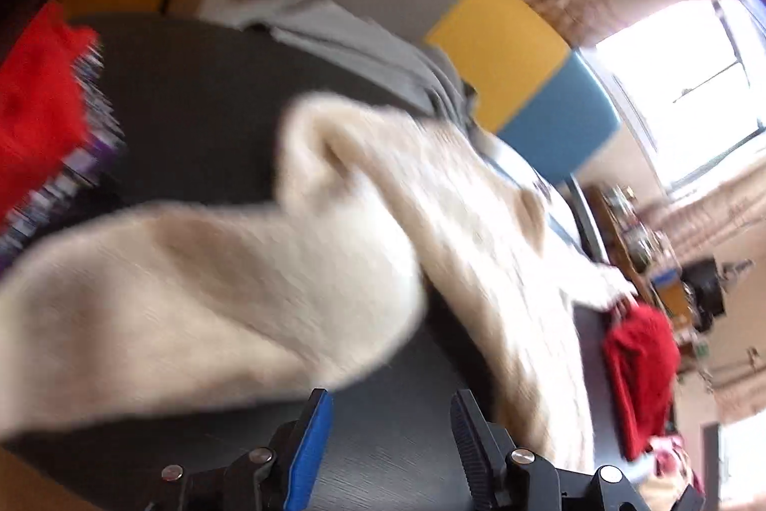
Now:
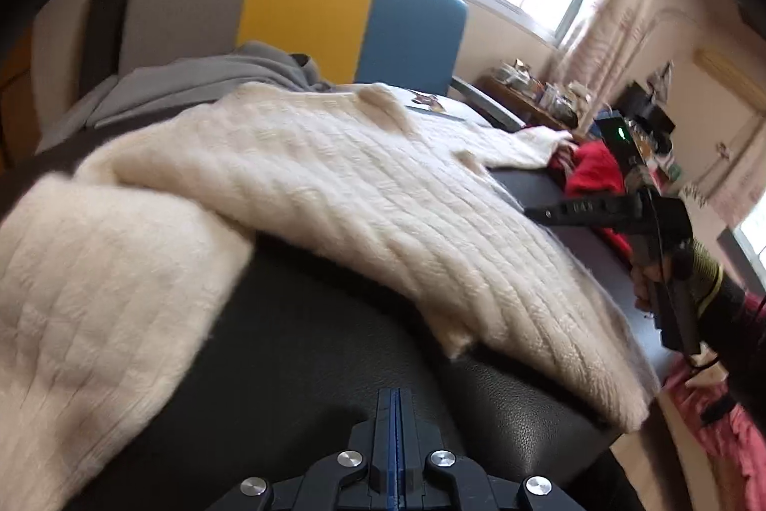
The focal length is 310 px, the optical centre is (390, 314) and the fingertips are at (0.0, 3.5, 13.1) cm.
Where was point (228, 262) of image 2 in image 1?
[412, 312]
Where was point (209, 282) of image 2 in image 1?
[398, 324]
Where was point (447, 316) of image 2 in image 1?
[509, 418]
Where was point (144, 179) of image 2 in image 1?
[351, 164]
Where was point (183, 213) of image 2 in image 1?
[405, 259]
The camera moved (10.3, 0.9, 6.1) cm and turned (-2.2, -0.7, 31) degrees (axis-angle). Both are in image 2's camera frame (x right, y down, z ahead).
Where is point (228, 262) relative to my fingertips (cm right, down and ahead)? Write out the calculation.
Match in image 1: (412, 312)
Lens distortion: too large to triangulate
Estimated depth ≈ 15.9 cm
Right of the camera ≈ -9.3 cm
Down from the camera ≈ -3.0 cm
From the fingertips = (right, down, depth) - fingertips = (-9.3, -3.0, 15.9) - (0.0, 3.5, 13.1) = (-9.3, -6.5, 2.8) cm
Between the fingers? no
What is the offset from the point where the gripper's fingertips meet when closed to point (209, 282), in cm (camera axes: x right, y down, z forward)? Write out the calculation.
Match in image 1: (398, 324)
Lens distortion: too large to triangulate
Estimated depth ≈ 14.3 cm
Right of the camera ≈ -9.5 cm
Down from the camera ≈ -1.7 cm
From the fingertips = (right, down, depth) - fingertips = (-9.5, -1.7, 14.3) - (0.0, 3.5, 13.1) = (-9.5, -5.2, 1.2) cm
Between the fingers? no
